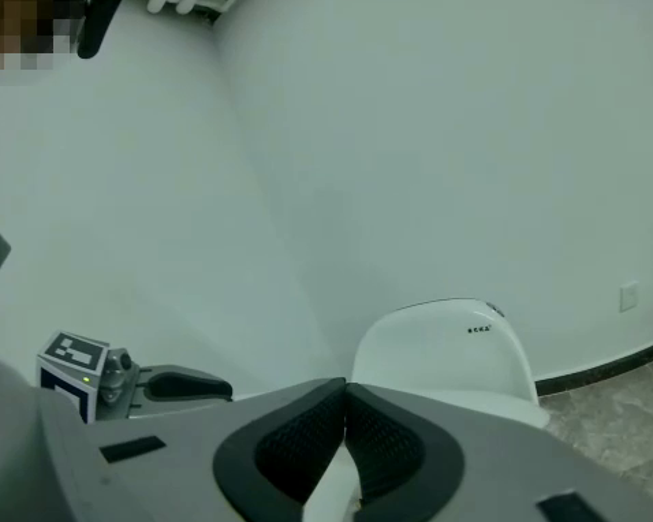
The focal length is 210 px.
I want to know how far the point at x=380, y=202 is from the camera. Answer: 67.0 cm.
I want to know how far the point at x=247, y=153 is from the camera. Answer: 93.2 cm.
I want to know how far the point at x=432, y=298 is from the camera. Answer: 63.5 cm.
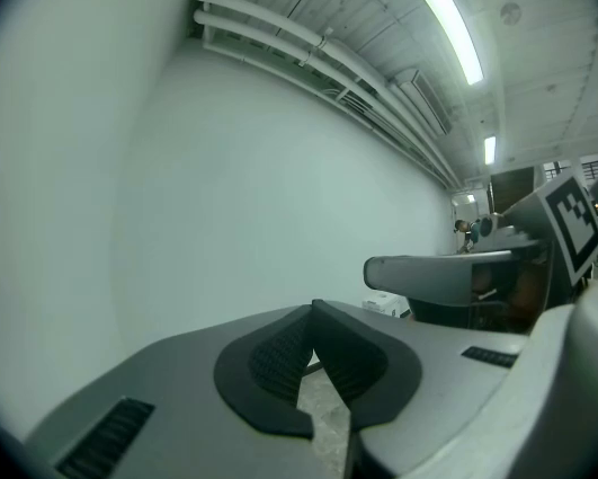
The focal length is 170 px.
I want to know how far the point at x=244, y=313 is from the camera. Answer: 97.5 cm.
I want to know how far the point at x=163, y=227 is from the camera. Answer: 76.9 cm.
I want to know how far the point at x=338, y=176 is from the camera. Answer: 138.9 cm.
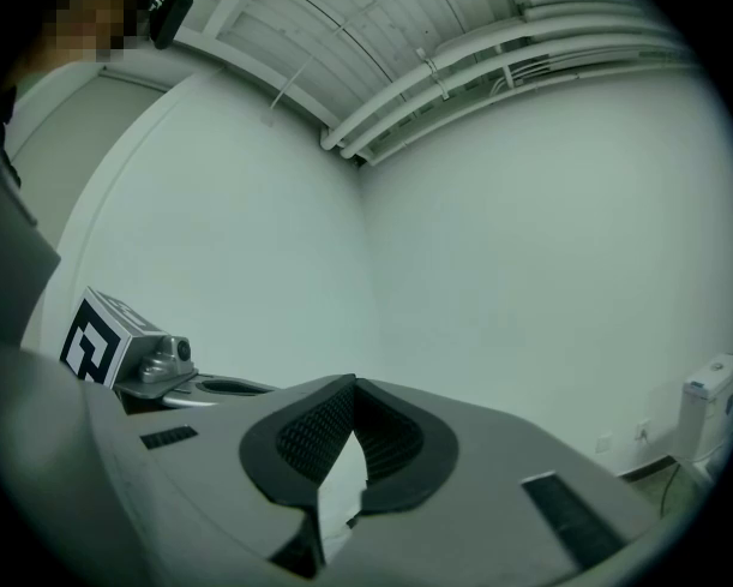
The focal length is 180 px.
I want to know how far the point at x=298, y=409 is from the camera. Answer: 6.6 cm.
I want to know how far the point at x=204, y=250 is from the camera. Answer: 49.0 cm.
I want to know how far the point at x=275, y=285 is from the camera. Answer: 69.3 cm.
